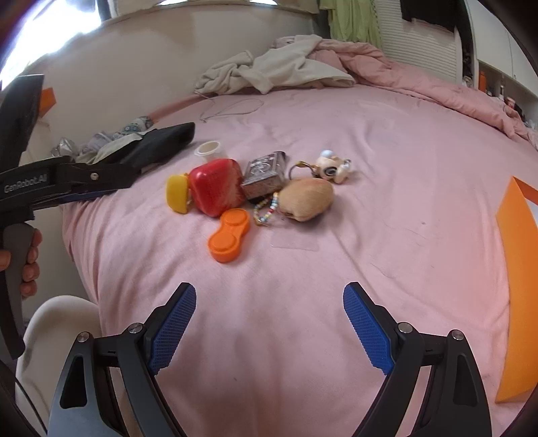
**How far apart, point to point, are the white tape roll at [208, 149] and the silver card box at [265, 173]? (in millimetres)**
127

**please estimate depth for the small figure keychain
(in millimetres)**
219

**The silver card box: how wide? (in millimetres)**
52

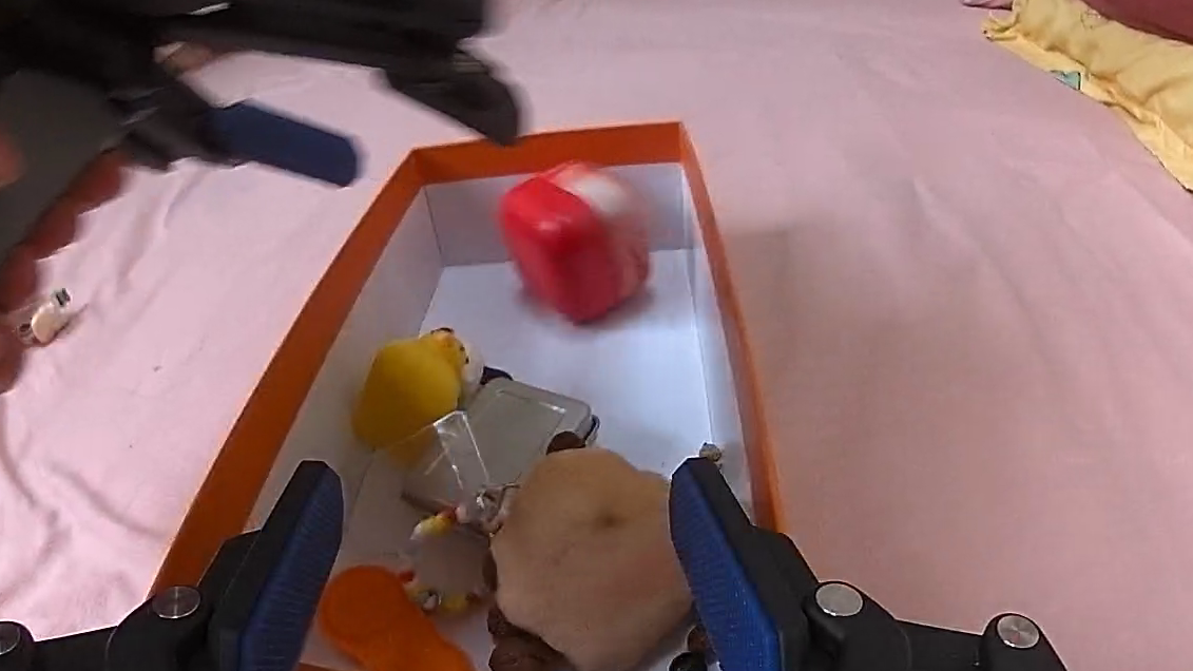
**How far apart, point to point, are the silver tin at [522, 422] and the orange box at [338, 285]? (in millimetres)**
79

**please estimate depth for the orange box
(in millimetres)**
220

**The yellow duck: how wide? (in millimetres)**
30

